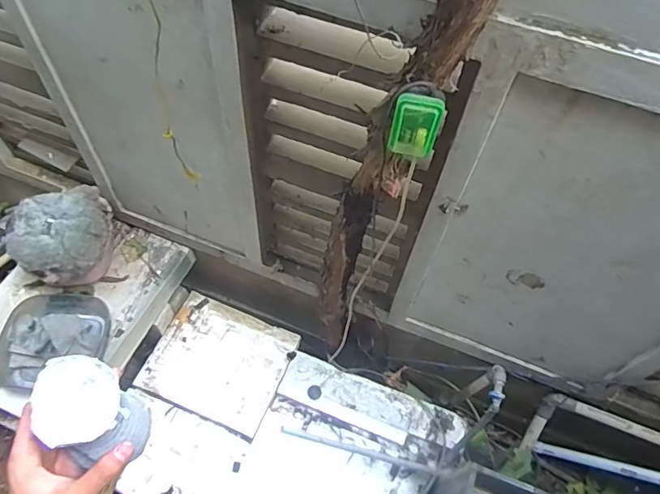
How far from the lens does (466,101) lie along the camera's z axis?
69.2 centimetres

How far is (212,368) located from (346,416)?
399mm

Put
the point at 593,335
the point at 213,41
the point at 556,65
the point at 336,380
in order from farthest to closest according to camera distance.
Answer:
the point at 336,380 → the point at 593,335 → the point at 213,41 → the point at 556,65

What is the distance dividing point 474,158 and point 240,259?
2.539ft

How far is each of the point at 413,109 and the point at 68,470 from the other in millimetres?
542

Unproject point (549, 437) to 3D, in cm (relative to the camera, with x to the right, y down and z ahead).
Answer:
(68.2, 59.4, 150.8)

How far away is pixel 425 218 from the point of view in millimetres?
913

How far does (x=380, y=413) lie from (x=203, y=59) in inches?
39.40

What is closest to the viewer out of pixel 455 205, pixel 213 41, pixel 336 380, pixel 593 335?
pixel 213 41

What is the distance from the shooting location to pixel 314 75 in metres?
0.823

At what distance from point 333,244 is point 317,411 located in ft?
1.869

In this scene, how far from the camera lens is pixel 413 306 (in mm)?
1215

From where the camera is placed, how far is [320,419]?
1332mm

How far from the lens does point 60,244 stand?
1.136 metres

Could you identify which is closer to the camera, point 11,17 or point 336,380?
point 11,17

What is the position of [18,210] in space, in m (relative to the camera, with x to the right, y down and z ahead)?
(-0.717, -0.083, 1.116)

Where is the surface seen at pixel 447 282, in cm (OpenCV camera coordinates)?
(26.3, 7.9, 108.9)

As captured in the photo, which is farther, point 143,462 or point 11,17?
point 143,462

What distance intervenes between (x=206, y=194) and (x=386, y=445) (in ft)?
2.658

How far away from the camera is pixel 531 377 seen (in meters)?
1.221

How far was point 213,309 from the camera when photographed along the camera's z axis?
4.802 ft

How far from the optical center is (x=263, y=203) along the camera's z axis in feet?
3.682

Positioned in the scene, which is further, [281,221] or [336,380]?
[336,380]
